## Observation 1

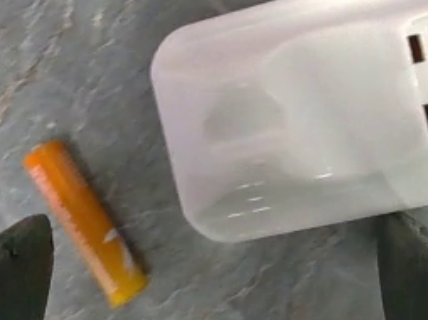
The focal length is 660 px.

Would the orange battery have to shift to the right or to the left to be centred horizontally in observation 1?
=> right
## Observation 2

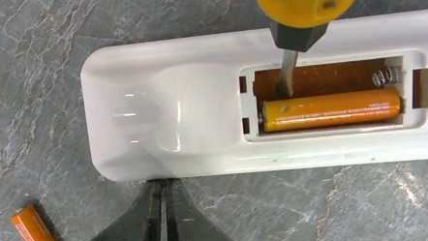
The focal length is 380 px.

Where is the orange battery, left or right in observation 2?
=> right
